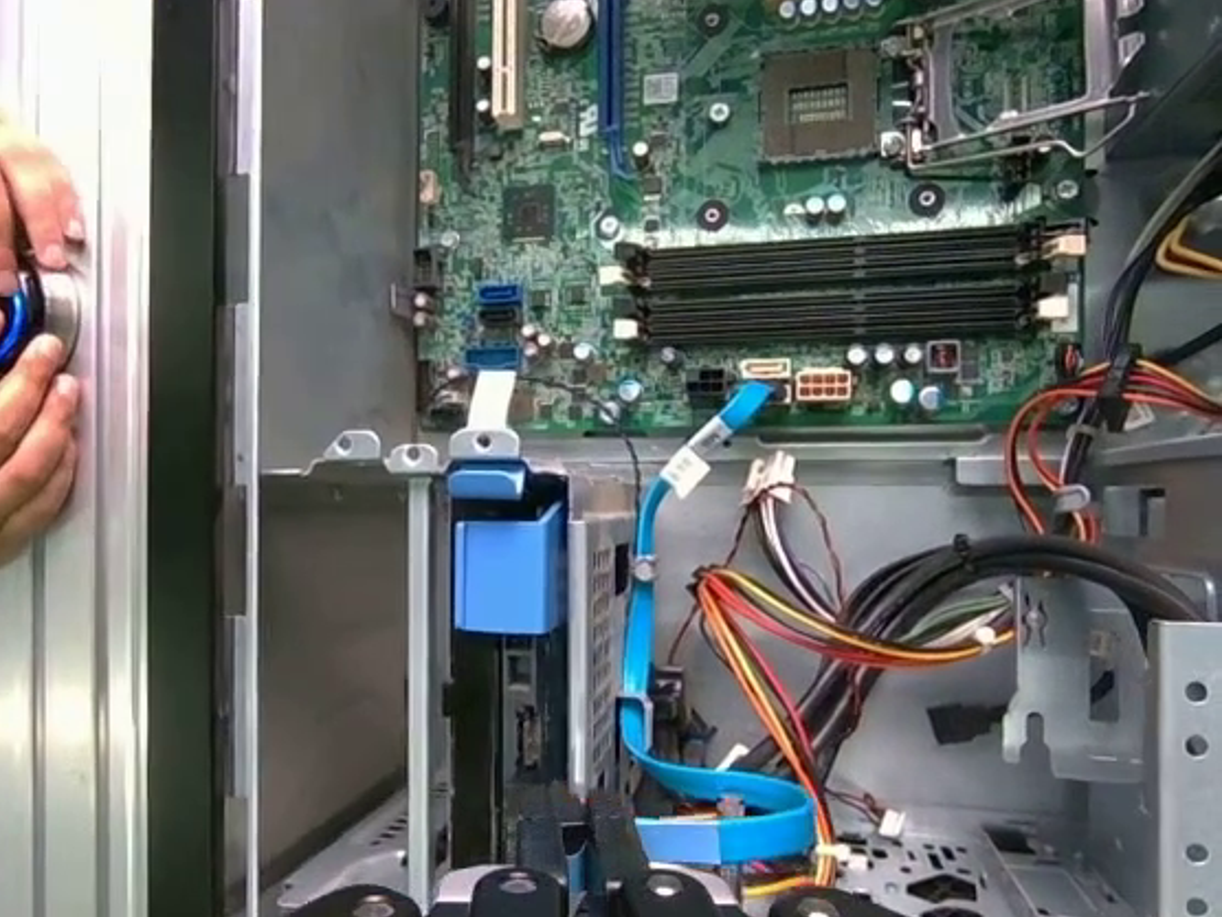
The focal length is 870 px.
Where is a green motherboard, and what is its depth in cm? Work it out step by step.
Position in the image: (682, 207)
Endpoints: (420, 194), (1089, 194)
Apparent size = 1089 - 420 = 669 px
Real size ~ 24.4 cm
Distance = focal length * real size / apparent size = 870 * 24.4 / 669 = 31.7 cm
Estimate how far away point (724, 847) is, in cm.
19.1
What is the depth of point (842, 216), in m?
0.316
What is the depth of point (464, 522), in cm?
20.6
